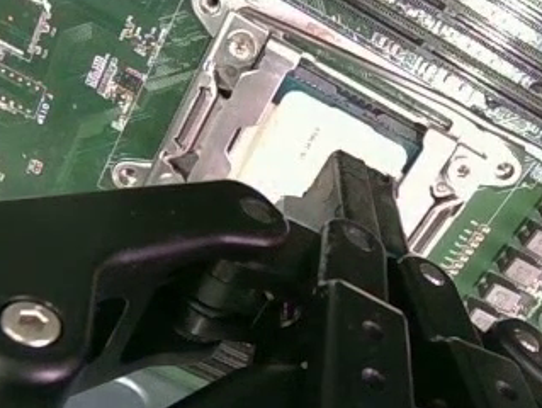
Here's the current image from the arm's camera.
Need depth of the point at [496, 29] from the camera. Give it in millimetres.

176 mm, roughly.

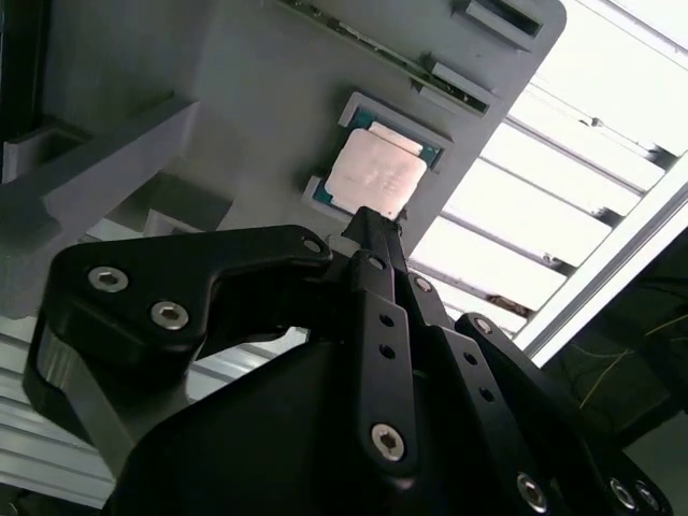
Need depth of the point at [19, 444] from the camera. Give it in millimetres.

390 mm, roughly.

